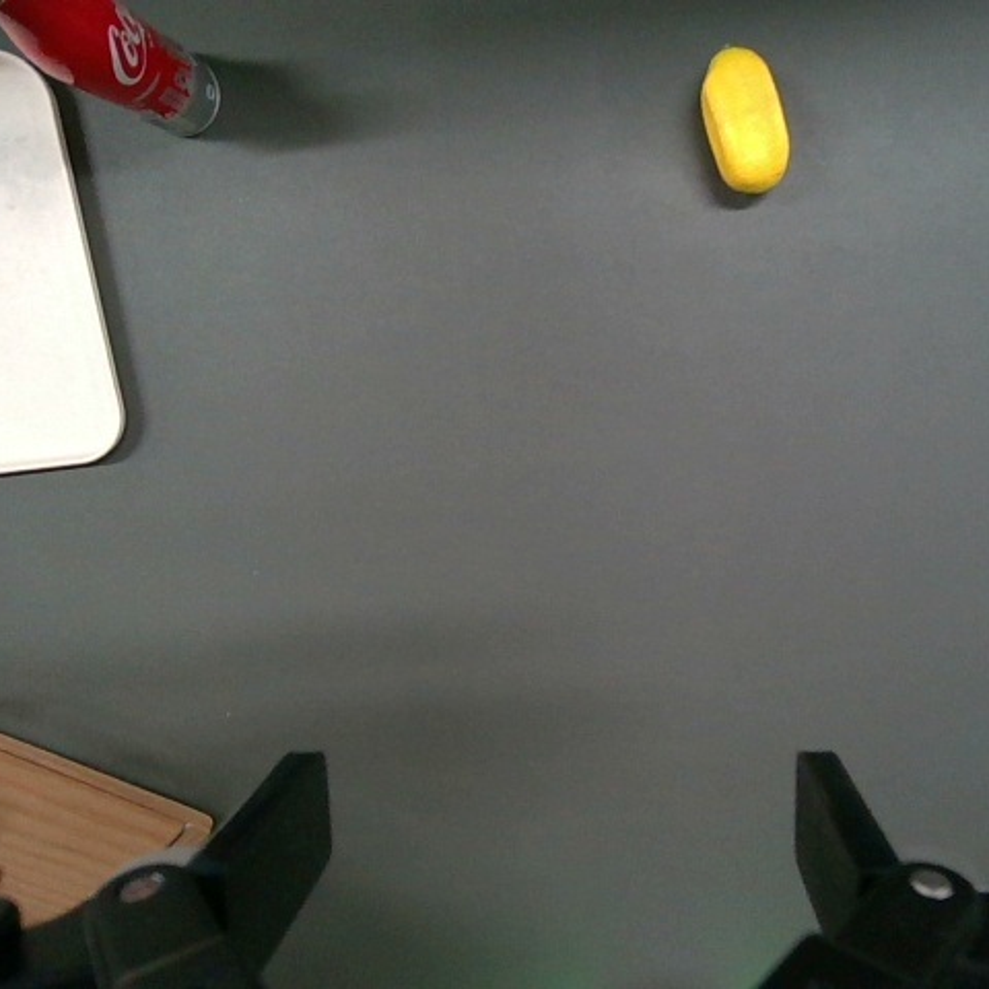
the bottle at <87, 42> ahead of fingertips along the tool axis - 27.4 centimetres
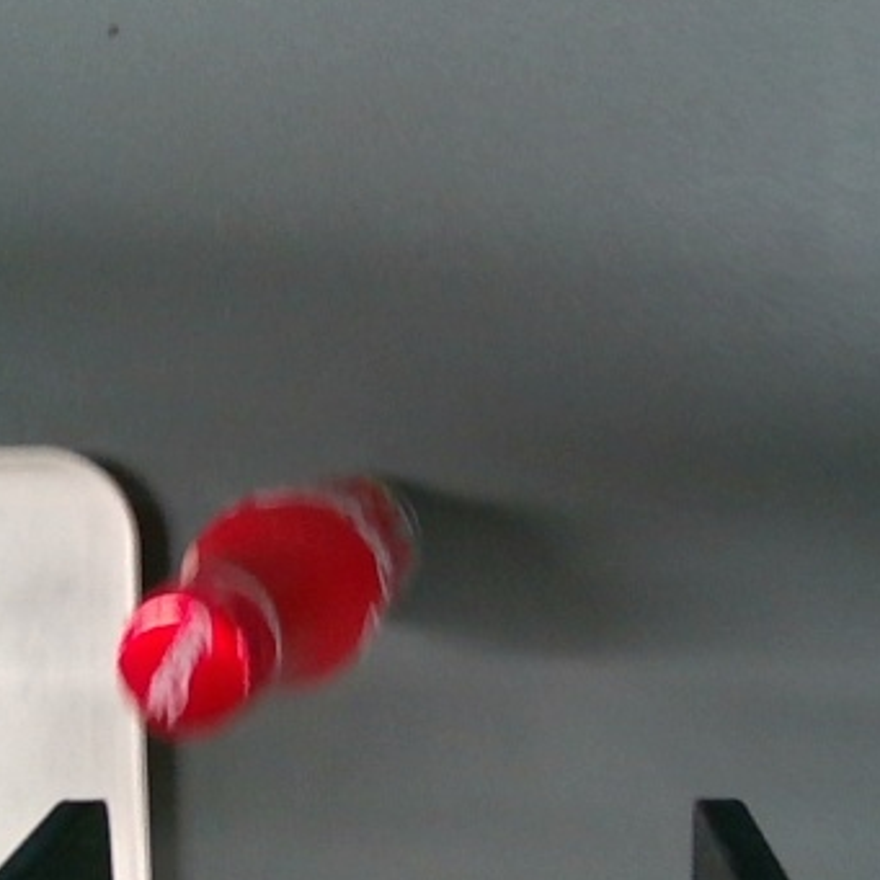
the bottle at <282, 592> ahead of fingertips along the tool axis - 7.4 centimetres
